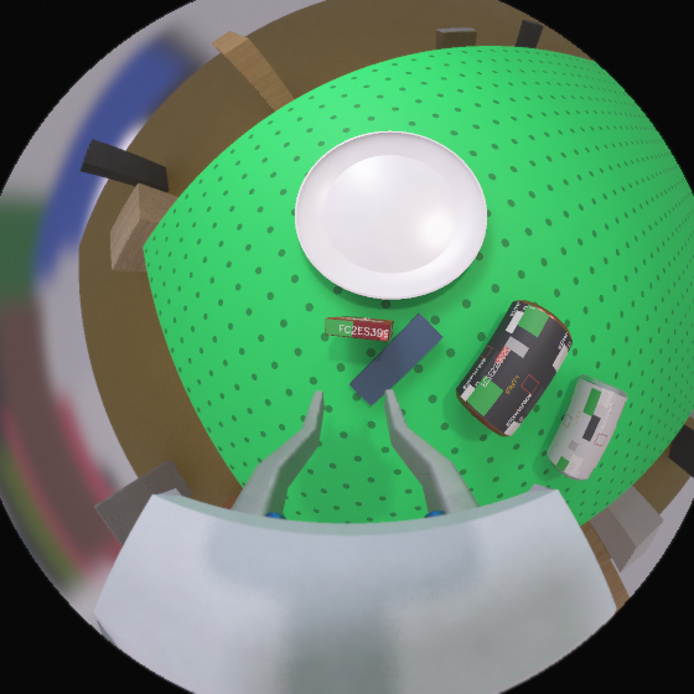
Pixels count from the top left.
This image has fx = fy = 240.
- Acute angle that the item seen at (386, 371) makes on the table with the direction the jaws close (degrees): 46
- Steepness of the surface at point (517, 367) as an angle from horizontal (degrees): 28
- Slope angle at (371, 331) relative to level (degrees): 0
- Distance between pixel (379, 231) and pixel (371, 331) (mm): 119
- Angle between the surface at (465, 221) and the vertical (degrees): 66
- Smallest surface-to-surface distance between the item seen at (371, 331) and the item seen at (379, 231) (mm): 20
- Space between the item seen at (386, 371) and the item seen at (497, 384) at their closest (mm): 40
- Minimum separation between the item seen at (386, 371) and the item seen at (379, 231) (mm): 16
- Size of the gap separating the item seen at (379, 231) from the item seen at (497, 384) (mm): 54
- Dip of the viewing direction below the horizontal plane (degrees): 74
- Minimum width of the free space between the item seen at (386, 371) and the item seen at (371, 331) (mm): 4
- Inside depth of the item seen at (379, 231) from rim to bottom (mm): 16
